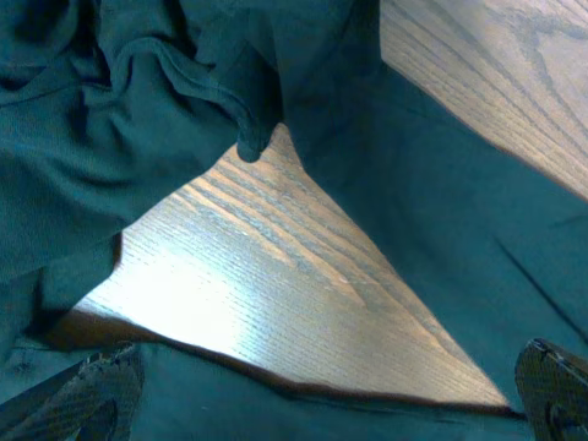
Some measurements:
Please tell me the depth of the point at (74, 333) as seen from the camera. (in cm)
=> 27.8 cm
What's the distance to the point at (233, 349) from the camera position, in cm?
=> 28.8 cm
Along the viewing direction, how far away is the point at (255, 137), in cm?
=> 24.5 cm
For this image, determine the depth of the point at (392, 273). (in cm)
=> 29.5 cm
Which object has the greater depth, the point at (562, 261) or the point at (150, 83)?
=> the point at (562, 261)
